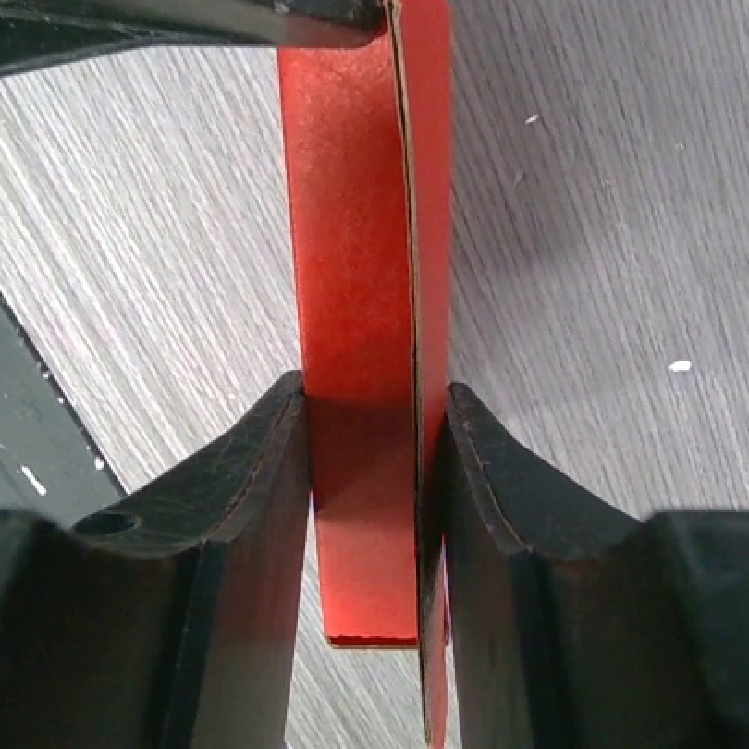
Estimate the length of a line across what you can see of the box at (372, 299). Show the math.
Physical span ≈ 2.5 cm
Endpoints: (296, 298), (450, 302)
Span in pixels = √((450 - 296)² + (302 - 298)²) = 154 px
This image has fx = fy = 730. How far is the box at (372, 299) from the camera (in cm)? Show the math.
Depth = focal length · physical span / span in pixels = 730 · 2.5 / 154 = 11.9 cm
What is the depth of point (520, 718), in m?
0.07
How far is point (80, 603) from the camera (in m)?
0.04
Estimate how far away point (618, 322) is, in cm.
19.8
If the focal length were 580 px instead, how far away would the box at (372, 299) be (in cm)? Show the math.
Depth = focal length · physical span / span in pixels = 580 · 2.5 / 154 = 9.4 cm
